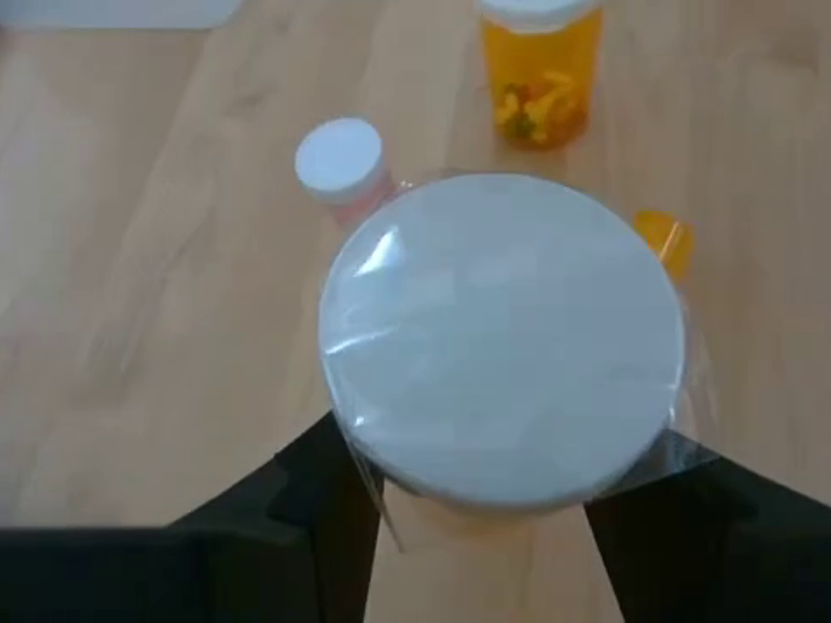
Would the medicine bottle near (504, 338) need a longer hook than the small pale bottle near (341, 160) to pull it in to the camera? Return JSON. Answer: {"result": "no"}
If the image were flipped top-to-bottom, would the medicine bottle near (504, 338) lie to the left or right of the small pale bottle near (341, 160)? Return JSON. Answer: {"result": "right"}
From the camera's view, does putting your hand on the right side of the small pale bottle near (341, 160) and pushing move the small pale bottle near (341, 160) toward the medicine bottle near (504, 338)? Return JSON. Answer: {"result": "no"}
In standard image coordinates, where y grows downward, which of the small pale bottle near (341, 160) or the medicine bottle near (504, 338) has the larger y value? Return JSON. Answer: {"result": "the medicine bottle"}
